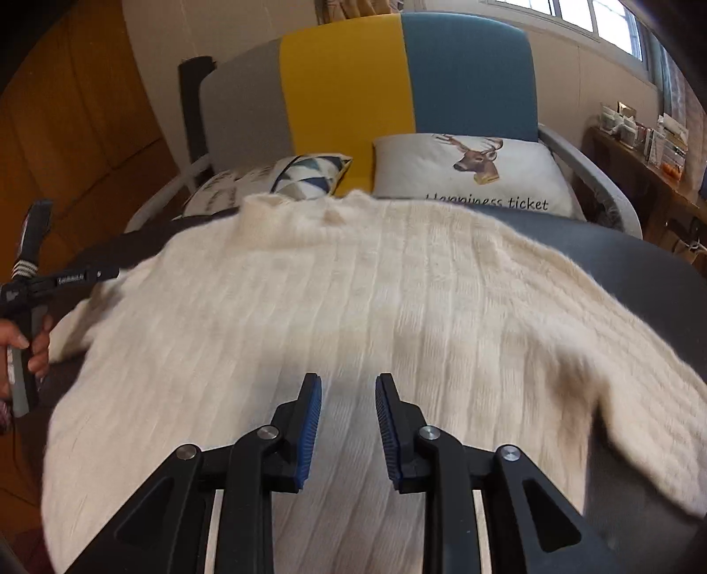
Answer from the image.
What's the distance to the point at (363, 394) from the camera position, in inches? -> Roughly 6.0 inches from the viewpoint.
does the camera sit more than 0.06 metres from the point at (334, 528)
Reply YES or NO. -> YES.
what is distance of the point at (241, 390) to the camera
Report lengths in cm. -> It's roughly 16.5 centimetres from the lens.
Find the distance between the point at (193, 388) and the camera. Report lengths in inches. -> It's roughly 6.7 inches from the lens.
